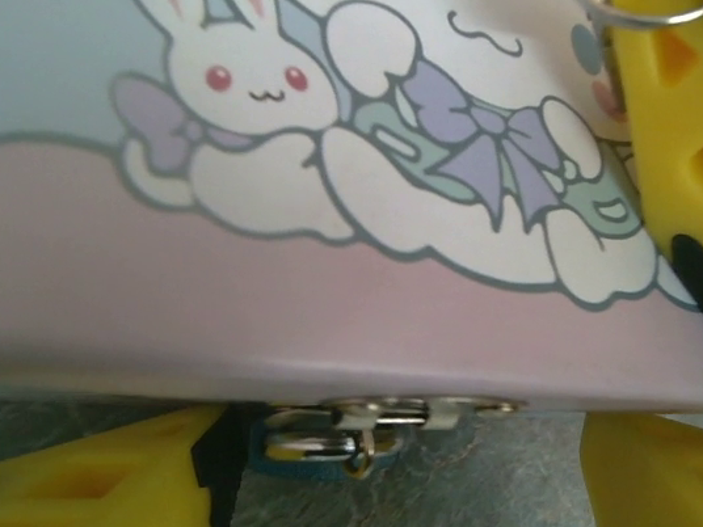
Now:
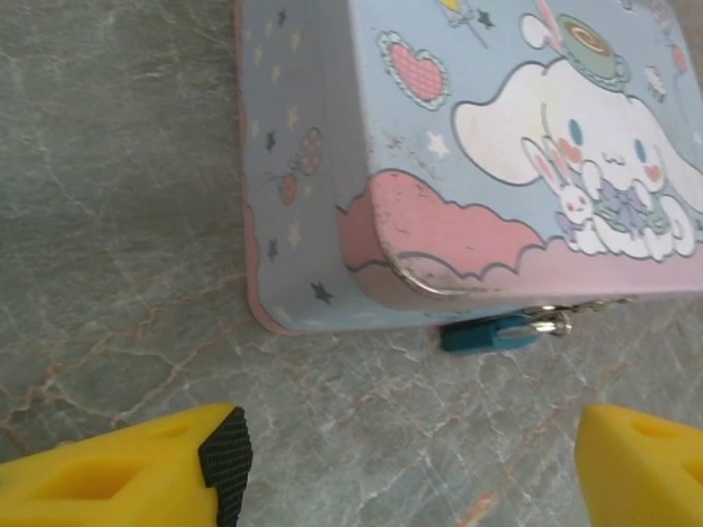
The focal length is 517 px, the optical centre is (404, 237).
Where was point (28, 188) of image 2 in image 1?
out of view
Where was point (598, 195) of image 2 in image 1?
moved
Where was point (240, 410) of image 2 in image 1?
on the gripper
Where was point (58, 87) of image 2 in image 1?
out of view
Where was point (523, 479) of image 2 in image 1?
out of view
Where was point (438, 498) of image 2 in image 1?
out of view
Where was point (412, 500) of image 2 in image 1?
out of view
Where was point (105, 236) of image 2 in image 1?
out of view
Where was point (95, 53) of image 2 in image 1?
out of view
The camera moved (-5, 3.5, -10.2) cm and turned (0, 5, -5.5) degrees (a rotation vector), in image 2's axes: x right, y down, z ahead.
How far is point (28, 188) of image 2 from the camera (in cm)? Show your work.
Match in image 1: out of view, so can't triangulate
Depth by eye ≈ 12.7 cm
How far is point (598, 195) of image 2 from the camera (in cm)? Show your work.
Match in image 1: it moved, so can't triangulate
Depth by eye ≈ 14.2 cm
